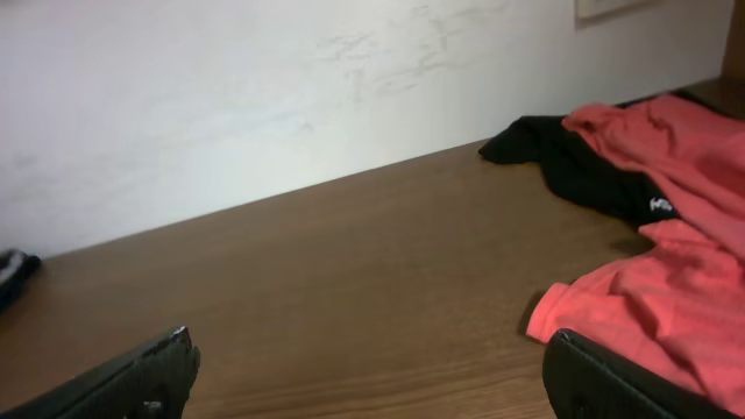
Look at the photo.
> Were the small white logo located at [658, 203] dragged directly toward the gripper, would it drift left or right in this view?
left
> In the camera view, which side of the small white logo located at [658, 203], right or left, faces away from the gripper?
right
